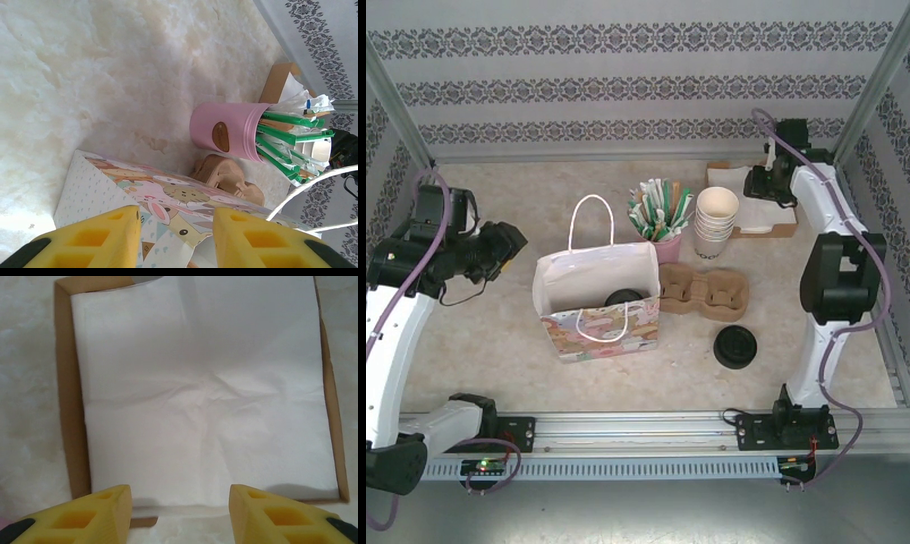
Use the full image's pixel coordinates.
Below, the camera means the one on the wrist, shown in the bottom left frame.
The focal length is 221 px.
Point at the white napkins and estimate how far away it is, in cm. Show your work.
Location: (201, 387)
Edges: (84, 404), (322, 378)
Span in pixels = √((322 − 84)² + (404 − 378)²) = 239 px
Actual span ≈ 19.5 cm
Depth = focal length × actual span ÷ span in pixels = 221 × 19.5 ÷ 239 = 18.0 cm
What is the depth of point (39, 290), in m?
0.254
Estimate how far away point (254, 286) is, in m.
0.172
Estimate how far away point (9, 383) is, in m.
0.253
